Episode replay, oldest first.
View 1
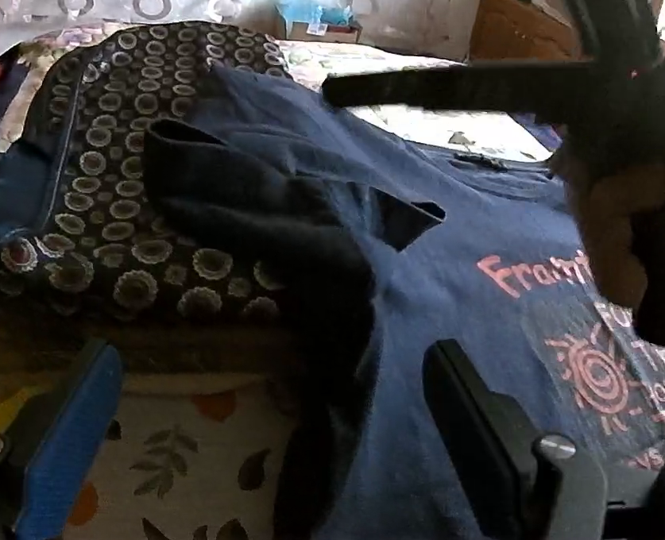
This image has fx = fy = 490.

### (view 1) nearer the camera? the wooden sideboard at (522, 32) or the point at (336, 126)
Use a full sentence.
For the wooden sideboard at (522, 32) versus the point at (336, 126), closer to the camera is the point at (336, 126).

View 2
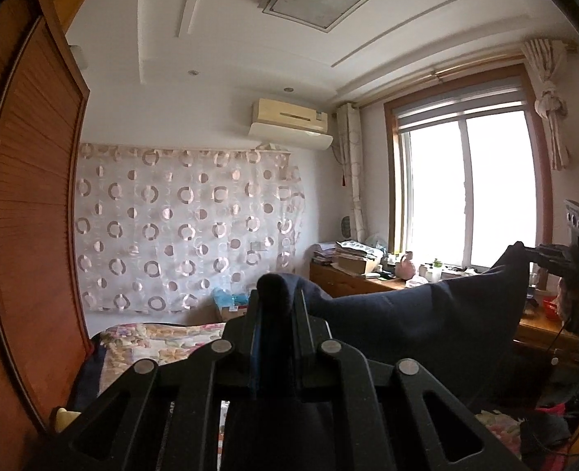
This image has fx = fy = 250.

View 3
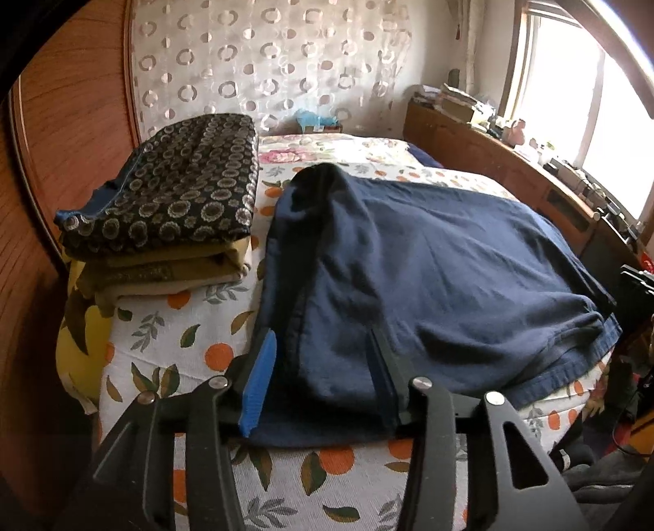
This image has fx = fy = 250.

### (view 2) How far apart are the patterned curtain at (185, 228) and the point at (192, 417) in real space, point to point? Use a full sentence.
Taking depth into account, the patterned curtain at (185, 228) and the point at (192, 417) are 216.9 centimetres apart.

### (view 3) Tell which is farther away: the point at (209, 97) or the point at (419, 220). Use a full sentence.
Between the point at (209, 97) and the point at (419, 220), the more distant from the lens is the point at (209, 97).

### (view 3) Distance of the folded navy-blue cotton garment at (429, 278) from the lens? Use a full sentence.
The estimated depth of the folded navy-blue cotton garment at (429, 278) from the camera is 19.8 centimetres.

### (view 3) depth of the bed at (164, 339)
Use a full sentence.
The camera depth at the bed at (164, 339) is 15.3 centimetres.

